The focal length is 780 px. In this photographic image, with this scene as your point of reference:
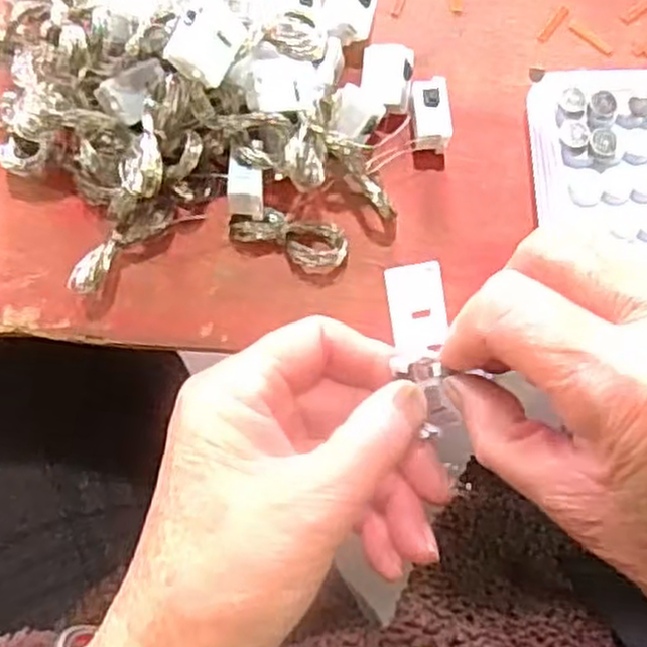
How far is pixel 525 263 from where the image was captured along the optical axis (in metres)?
0.214

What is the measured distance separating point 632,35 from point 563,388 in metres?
0.215

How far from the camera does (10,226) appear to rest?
1.058 feet

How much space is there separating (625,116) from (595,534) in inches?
6.58

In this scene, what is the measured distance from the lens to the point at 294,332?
255 millimetres

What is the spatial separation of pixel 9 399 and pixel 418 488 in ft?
0.865

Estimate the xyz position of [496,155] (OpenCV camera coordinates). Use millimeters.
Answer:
(73, -71, 318)

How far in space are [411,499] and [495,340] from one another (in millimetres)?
79

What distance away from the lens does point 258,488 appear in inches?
8.73

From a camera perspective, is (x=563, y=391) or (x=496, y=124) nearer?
(x=563, y=391)

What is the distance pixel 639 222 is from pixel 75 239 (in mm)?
222

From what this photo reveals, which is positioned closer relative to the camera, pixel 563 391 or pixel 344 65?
pixel 563 391

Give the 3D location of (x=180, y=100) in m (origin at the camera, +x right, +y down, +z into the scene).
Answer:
(-0.053, -0.083, 0.288)

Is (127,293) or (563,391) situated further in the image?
(127,293)

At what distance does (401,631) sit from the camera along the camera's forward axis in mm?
313

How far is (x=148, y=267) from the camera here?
0.314 metres

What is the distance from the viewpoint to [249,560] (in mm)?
214

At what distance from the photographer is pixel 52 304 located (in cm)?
31.6

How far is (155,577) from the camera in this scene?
0.218 metres

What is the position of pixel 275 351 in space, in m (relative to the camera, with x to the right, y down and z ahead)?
(-0.014, 0.008, 0.248)

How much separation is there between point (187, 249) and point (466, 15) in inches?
6.34
